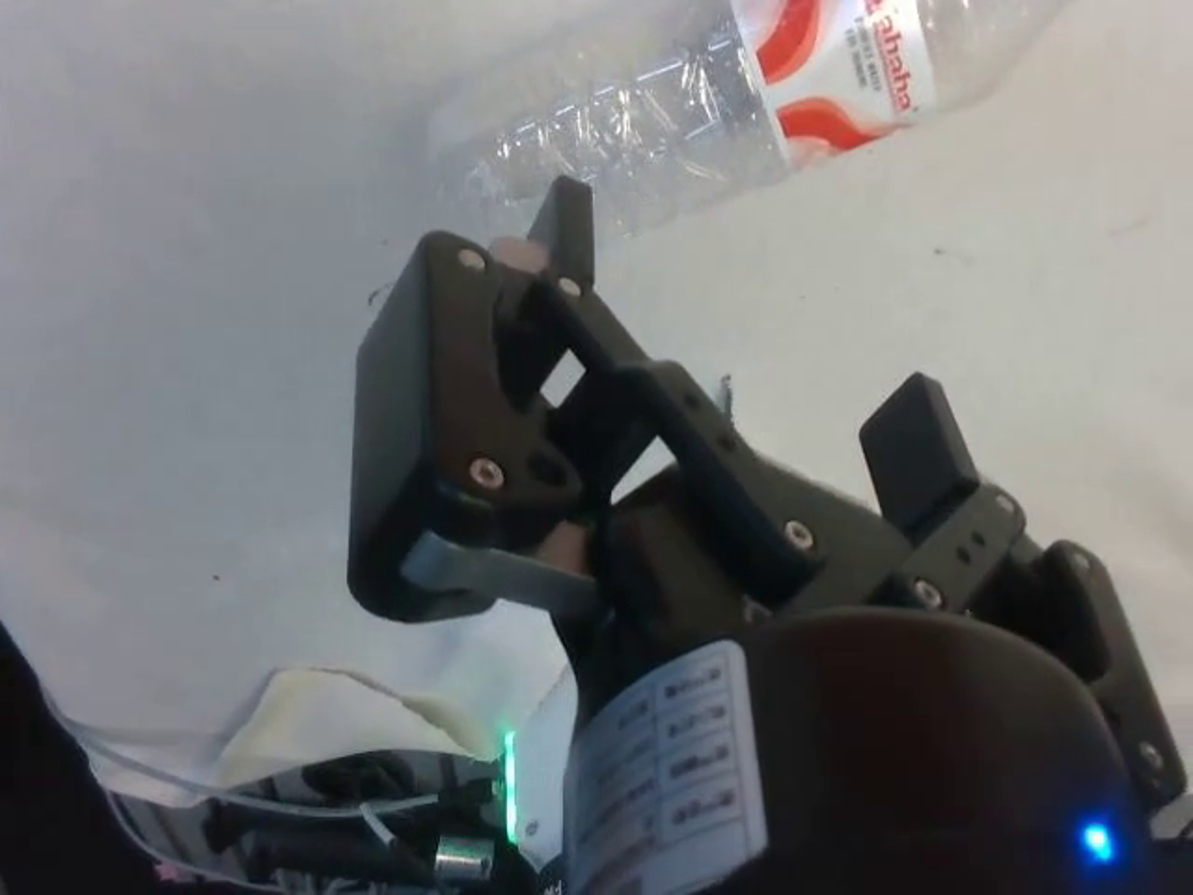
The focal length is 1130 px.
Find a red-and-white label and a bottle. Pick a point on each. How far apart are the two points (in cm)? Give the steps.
Red-and-white label: at (843, 66), depth ≈ 33.2 cm
Bottle: at (677, 103), depth ≈ 34.7 cm
Difference in the image plane ≈ 4.7 cm
Depth difference = 34.7 − 33.2 = 1.5 cm
Total distance = √(difference in the image plane² + depth difference²) = √(4.7² + 1.5²) = 4.9 cm
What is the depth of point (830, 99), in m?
0.339
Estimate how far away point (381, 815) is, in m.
0.684
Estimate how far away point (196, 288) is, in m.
0.453
